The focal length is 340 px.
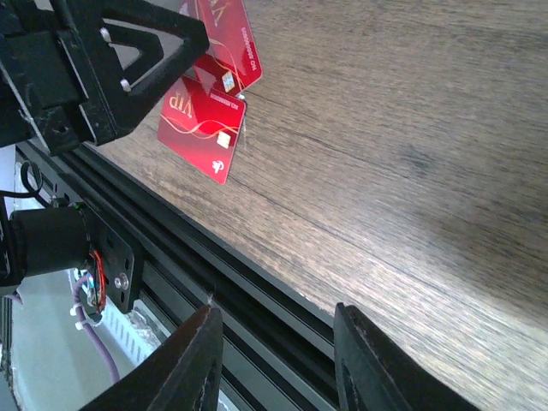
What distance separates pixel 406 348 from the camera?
0.485 ft

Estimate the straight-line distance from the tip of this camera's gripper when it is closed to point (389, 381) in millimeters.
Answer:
43

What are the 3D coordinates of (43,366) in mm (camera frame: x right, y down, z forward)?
(-353, 249, 509)

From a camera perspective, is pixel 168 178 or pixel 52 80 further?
pixel 168 178

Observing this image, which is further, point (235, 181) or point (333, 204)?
point (235, 181)

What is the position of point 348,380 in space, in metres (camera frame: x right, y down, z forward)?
(0.020, 0.045, 0.085)

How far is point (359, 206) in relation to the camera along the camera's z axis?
0.515 ft

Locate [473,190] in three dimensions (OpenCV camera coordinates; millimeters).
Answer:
(76, -6, 126)

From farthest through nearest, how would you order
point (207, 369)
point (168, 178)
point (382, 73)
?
point (168, 178), point (382, 73), point (207, 369)

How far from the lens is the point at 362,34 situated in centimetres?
14.9

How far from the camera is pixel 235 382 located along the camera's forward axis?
22.2cm

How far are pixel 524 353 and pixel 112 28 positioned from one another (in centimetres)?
26.5

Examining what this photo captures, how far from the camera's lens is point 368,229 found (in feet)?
0.51

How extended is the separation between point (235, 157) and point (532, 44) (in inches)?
5.85

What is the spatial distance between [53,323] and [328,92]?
502mm

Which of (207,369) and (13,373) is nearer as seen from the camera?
(207,369)

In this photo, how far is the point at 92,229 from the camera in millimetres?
320

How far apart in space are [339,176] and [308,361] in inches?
4.15

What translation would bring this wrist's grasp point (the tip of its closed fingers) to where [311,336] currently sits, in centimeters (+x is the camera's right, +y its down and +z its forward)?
(2.0, 3.8, 8.9)

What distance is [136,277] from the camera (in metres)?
0.29

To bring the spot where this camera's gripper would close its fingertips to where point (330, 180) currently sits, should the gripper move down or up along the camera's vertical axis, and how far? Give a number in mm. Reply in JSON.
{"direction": "up", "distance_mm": 47}

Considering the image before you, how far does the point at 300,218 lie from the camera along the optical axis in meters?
0.18

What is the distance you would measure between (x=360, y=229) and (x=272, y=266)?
2.39 inches

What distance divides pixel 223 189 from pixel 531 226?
159 millimetres

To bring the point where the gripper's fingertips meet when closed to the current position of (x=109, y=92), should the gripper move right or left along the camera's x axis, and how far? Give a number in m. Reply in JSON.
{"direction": "left", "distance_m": 0.073}

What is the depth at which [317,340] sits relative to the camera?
18.1 cm

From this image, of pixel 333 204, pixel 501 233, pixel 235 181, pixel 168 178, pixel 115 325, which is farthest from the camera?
pixel 115 325
